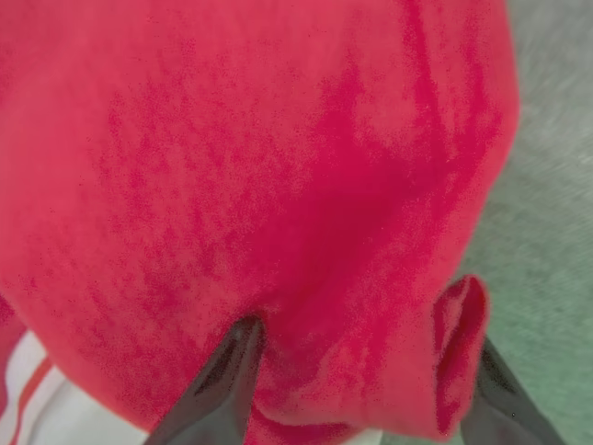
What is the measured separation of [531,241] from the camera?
11.0cm

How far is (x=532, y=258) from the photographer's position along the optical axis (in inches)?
4.33

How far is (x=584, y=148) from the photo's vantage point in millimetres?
108

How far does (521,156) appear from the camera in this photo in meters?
0.111

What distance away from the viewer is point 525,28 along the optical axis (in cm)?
11.3

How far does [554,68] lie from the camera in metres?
0.110
